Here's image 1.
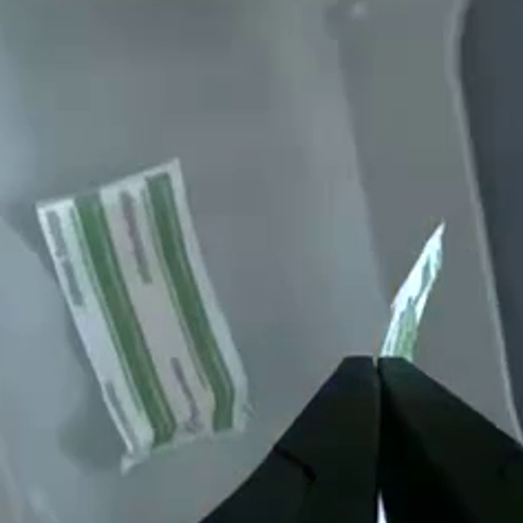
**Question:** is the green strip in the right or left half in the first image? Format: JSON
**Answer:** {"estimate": "left"}

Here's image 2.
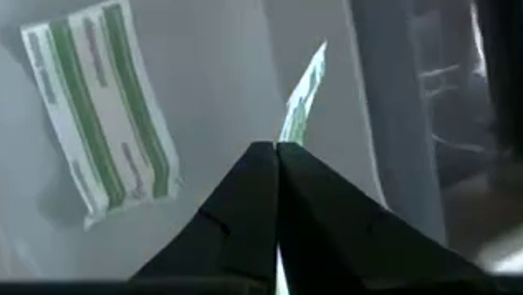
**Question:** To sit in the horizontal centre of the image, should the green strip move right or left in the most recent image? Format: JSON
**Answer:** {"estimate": "right"}

